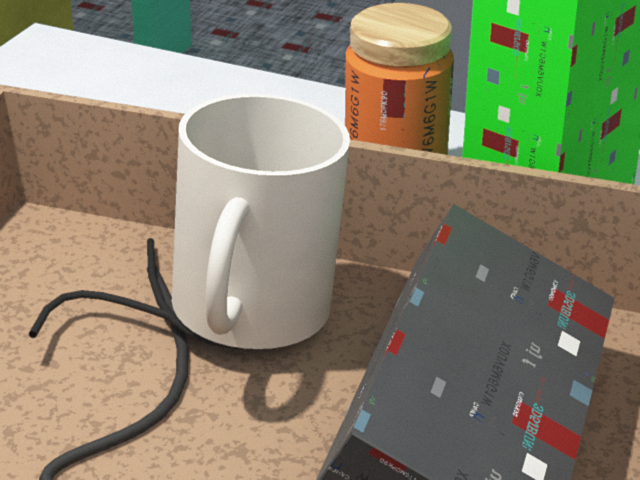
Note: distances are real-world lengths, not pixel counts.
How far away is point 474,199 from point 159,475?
0.222m

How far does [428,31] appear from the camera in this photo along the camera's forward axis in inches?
30.81

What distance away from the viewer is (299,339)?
706 mm

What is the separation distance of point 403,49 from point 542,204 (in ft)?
0.375

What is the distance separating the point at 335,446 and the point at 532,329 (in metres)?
0.120

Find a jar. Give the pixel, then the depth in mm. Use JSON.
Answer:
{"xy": [400, 77], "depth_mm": 778}

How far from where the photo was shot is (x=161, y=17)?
2.944m

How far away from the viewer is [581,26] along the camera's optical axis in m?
0.702

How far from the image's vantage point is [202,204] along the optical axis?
26.24 inches

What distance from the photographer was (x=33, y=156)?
82.0 centimetres

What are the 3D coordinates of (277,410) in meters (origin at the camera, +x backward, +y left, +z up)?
(-0.685, 0.020, -0.081)

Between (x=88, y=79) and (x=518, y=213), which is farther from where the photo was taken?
(x=88, y=79)

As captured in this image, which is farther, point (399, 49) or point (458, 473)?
point (399, 49)

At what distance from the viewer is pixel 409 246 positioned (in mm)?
774

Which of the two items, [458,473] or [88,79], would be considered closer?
[458,473]

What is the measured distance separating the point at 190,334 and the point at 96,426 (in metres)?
0.068

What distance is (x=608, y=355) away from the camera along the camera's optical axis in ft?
2.370

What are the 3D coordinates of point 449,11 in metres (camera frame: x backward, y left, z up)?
(-2.445, -0.220, 0.389)
